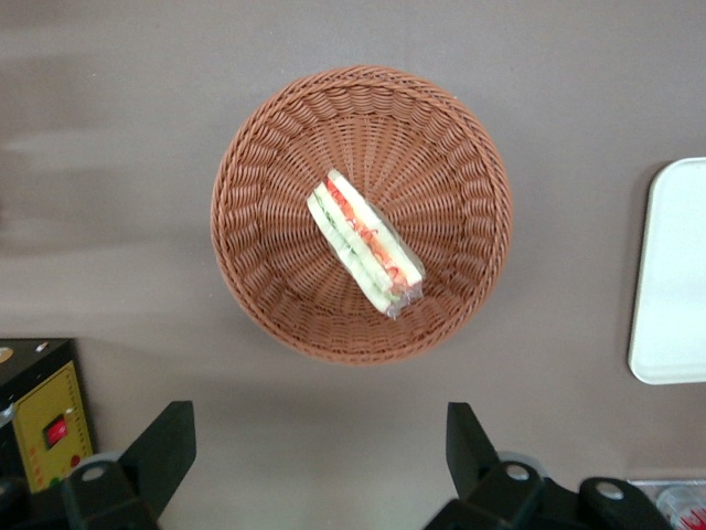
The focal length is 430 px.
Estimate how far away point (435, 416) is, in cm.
54.2
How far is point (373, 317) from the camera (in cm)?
48.6
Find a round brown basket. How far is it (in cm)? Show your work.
Location: (259, 166)
Edge pixels: (211, 215), (510, 215)
Size in pixels = 510 − 211 = 299 px
Physical size ≈ 28.8 cm
Depth = focal length × physical size / size in pixels = 430 × 28.8 / 299 = 41.4 cm
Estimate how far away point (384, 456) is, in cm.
55.9
